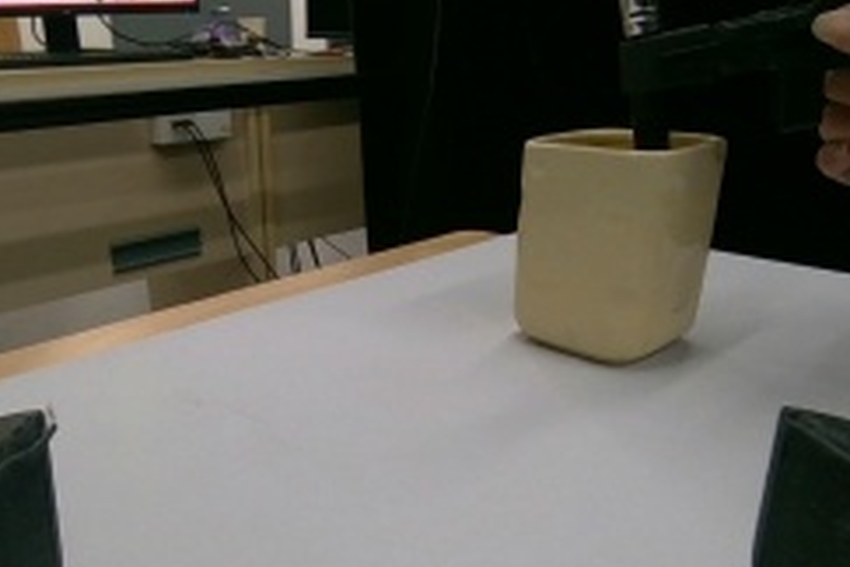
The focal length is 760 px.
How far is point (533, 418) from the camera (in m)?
0.350
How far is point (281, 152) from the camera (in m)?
1.670
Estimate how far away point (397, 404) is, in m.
0.367
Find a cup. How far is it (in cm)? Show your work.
Pixel: (617, 211)
Edges: (517, 239), (706, 251)
Apparent size = sqrt((706 - 517)^2 + (251 - 239)^2) = 189 px
Real size ≈ 9.6 cm
Distance = focal length * real size / apparent size = 760 * 9.6 / 189 = 38.6 cm
